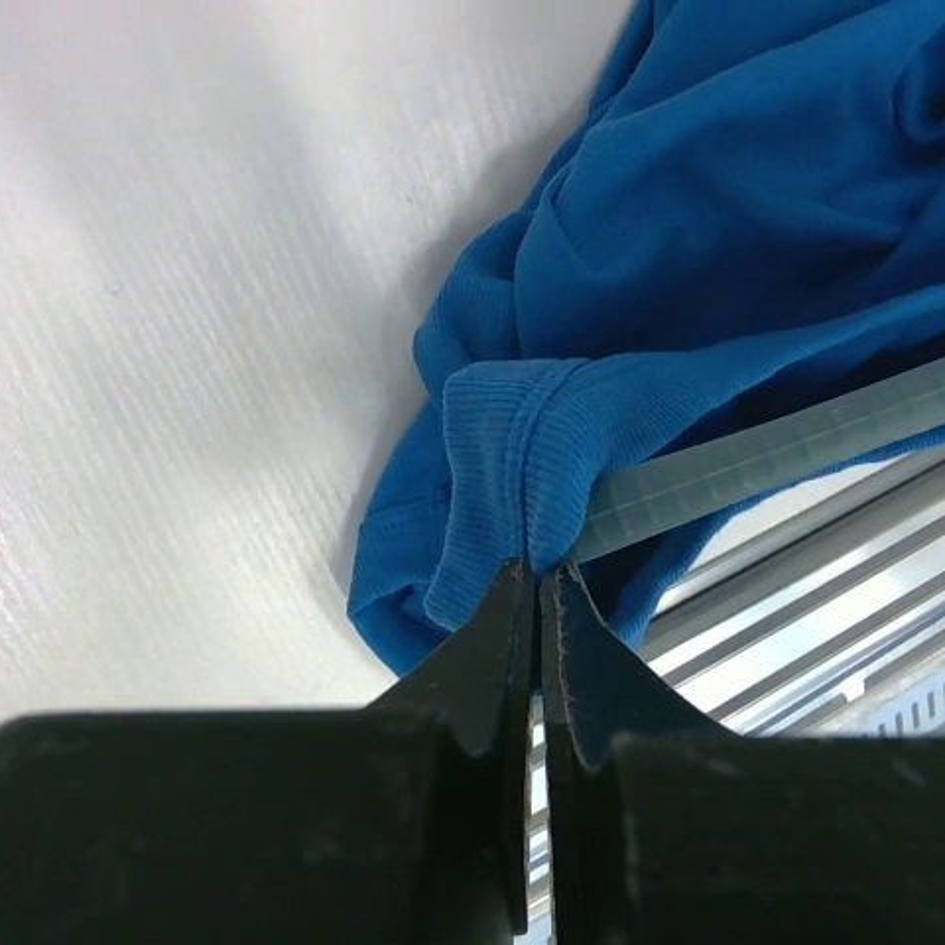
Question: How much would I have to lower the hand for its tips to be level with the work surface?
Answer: To bring its tips level with the work surface, the hand must descend 0.108 m.

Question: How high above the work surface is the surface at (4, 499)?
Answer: Relative to the work surface, the height of the surface at (4, 499) is 0.000 m.

